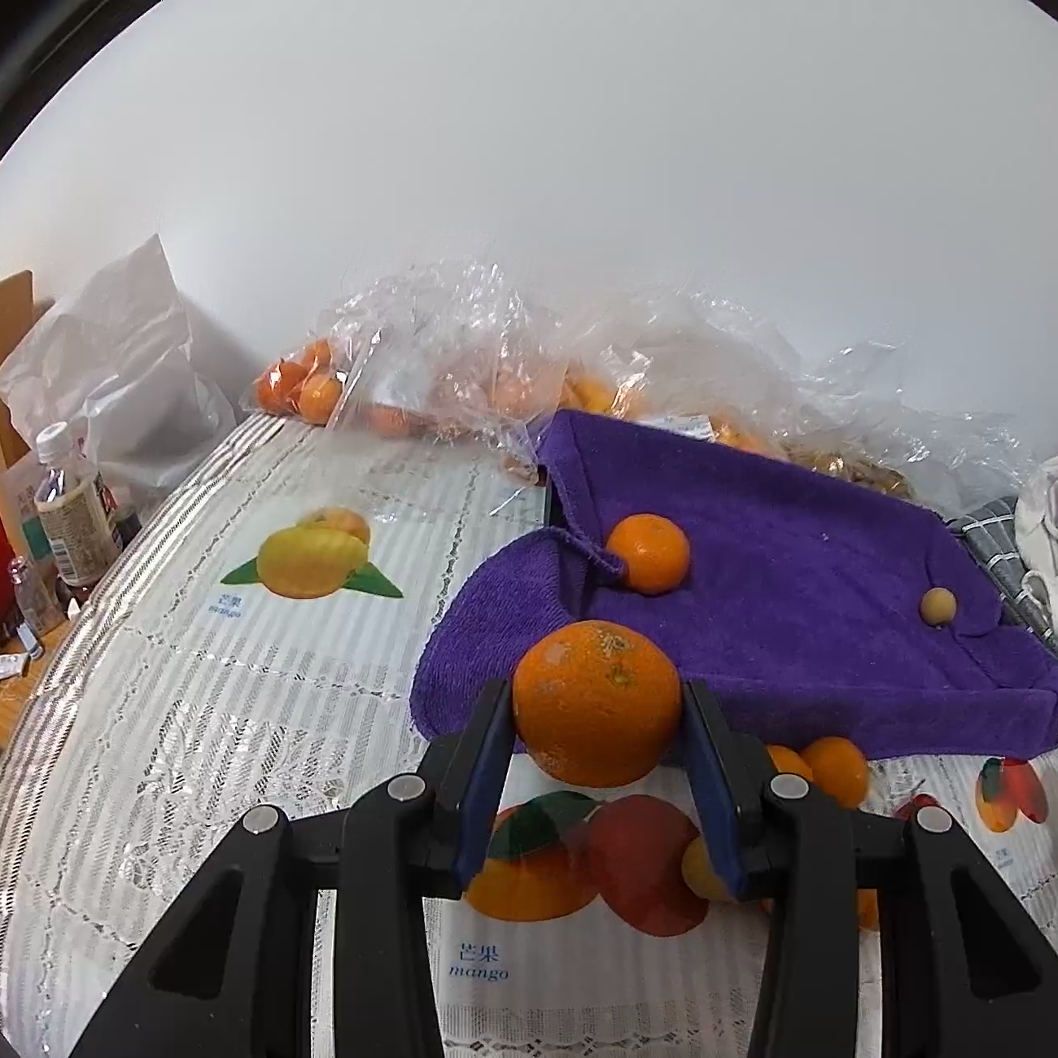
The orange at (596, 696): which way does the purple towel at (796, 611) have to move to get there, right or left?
Left.

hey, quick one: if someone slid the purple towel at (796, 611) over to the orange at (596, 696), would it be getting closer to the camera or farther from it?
Closer.

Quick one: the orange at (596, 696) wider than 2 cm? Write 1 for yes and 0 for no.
1

